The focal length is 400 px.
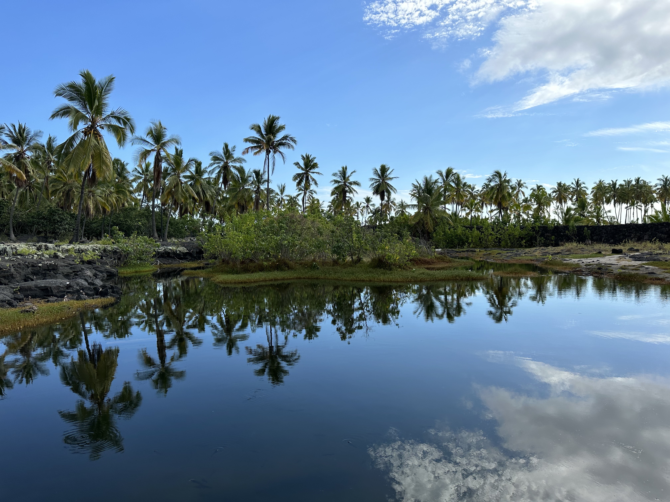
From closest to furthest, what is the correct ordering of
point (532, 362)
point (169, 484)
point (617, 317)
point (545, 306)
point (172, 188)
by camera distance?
point (169, 484)
point (532, 362)
point (617, 317)
point (545, 306)
point (172, 188)

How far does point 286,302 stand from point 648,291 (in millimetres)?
16678

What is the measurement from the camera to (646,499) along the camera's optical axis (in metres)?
4.26

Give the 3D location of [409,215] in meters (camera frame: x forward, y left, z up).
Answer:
(60.81, -11.28, 5.42)

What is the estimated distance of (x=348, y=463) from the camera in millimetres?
4965

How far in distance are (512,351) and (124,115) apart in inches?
1179

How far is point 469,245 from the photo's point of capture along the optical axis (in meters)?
53.6

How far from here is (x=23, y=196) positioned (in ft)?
156

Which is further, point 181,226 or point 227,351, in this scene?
point 181,226

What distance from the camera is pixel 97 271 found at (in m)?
23.4

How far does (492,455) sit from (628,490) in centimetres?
140

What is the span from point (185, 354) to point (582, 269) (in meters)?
30.1

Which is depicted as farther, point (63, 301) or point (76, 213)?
point (76, 213)

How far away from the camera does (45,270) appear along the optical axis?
766 inches

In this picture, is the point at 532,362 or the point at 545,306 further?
the point at 545,306

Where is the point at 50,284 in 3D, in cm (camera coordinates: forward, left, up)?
(1638, 1158, -138)

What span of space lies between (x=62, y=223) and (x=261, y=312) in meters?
45.3

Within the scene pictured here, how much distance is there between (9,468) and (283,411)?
3543 mm

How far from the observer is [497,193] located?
2265 inches

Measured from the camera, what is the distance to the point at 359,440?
217 inches

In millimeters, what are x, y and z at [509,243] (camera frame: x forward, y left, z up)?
(51219, -22223, 921)

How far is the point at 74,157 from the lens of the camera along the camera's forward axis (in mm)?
25781

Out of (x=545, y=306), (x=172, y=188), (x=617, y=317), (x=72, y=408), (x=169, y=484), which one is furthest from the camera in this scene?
(x=172, y=188)
